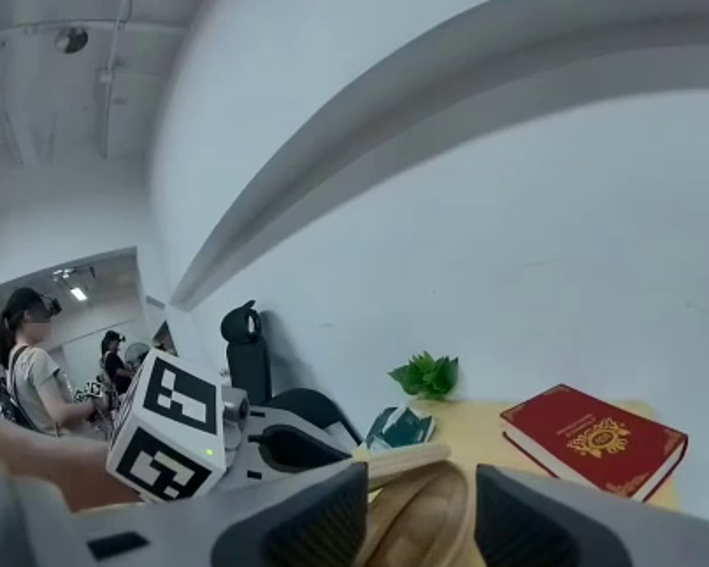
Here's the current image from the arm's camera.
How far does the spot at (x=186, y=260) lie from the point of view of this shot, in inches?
I'd estimate 64.1 in.
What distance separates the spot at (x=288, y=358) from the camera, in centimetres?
The camera is 123.3 cm from the spot at (x=288, y=358).
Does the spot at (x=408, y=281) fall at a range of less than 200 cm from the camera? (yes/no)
yes
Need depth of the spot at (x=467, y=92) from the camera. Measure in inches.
It's roughly 19.6 in from the lens.
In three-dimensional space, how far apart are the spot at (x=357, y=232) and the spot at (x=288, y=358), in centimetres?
It's about 74.4 cm.
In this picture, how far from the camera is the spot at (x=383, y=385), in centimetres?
That's 81.0 cm.
